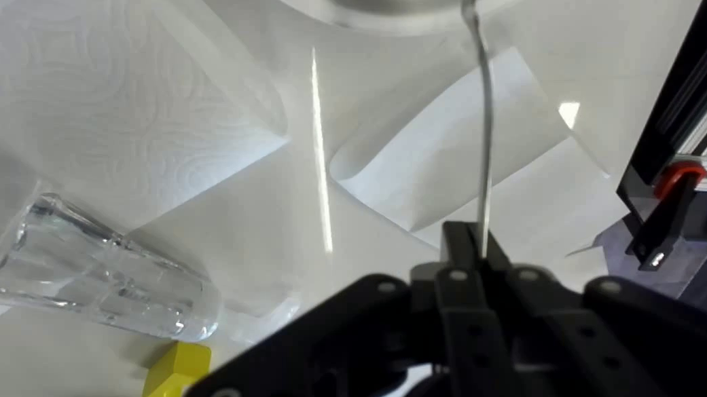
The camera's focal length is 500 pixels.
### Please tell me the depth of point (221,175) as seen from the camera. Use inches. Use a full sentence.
From the viewpoint of this photo, point (221,175) is 10.6 inches away.

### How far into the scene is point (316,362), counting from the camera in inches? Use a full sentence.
The estimated depth of point (316,362) from the camera is 3.8 inches.

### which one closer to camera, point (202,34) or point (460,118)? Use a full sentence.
Of point (202,34) and point (460,118), the lower depth value goes to point (202,34).

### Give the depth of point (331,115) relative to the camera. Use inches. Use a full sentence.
The distance between the camera and point (331,115) comes out to 10.7 inches.

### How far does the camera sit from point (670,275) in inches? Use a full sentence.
The distance between the lens and point (670,275) is 73.1 inches.

